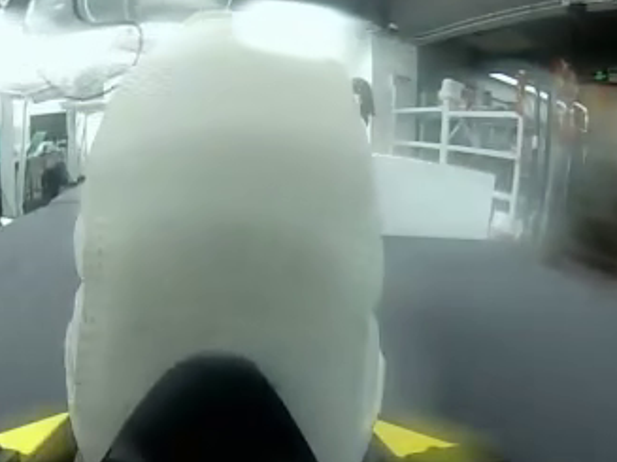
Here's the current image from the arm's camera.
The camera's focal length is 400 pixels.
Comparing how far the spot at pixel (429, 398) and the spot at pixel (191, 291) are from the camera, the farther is the spot at pixel (429, 398).
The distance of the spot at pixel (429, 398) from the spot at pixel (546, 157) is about 3557 millimeters.
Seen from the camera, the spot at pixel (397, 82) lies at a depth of 5236 millimeters.
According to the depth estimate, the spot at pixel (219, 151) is 75 millimeters from the camera.
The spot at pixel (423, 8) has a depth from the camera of 4385 millimeters.
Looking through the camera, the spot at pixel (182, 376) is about 68 millimeters away.
